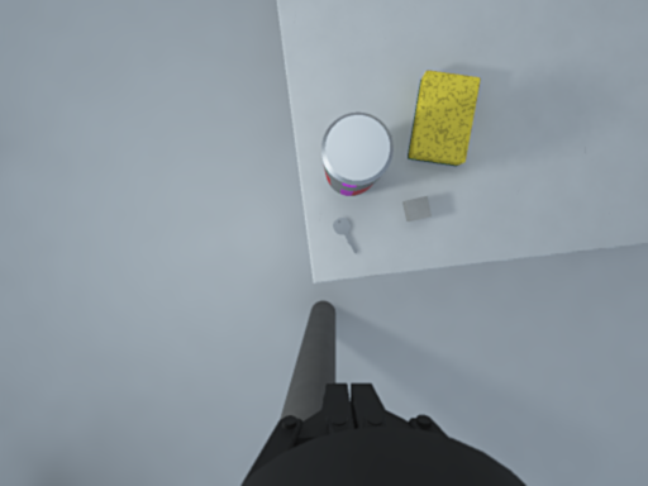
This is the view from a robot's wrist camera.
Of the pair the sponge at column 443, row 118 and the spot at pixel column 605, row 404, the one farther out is the spot at pixel column 605, row 404.
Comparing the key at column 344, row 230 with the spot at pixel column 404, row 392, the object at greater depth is the spot at pixel column 404, row 392.
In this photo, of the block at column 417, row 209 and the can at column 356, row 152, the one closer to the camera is the can.
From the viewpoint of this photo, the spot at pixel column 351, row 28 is 0.386 metres away.
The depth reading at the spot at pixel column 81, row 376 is 1.142 metres.
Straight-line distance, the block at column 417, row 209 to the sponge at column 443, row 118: 0.112 metres.
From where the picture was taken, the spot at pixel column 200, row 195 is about 1.081 metres away.
